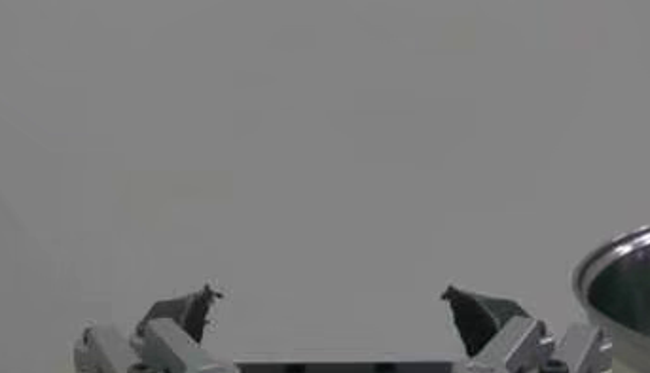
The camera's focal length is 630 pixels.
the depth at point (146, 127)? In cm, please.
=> The camera is 58 cm from point (146, 127).
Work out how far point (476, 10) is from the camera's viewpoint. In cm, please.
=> The camera is 56 cm from point (476, 10).
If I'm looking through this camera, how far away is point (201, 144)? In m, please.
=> The depth is 0.58 m.
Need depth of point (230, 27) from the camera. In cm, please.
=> About 56 cm.
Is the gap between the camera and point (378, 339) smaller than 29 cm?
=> no
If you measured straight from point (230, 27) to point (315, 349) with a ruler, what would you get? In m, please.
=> They're about 0.32 m apart.
